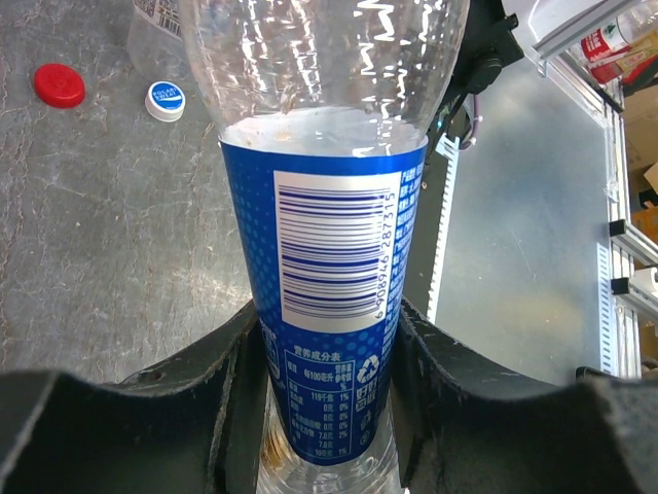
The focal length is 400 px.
Input: Which one's nearer, the surface at (499, 69) or the surface at (223, 364)?
Output: surface at (223, 364)
Input: I want to know how far the surface at (612, 361) is from the camera. [mm] Digits only.
Output: 620
Input: Does the surface at (21, 94) fall at a range of less than 500 millimeters from the camera? Write 1 for yes and 0 for no.
Output: 1
Input: Which one is more in the foreground, the surface at (384, 455) or the surface at (261, 26)?
Output: surface at (261, 26)
Input: Checking: how far is the surface at (223, 364) from the surface at (499, 69) in mm? Digits only.
Output: 454
Input: How far does the camera sit from the surface at (177, 338) in mm? Digits only.
Output: 306
Input: How far are the surface at (384, 455) and the surface at (261, 26) from each other in mm? Digits only.
Output: 380
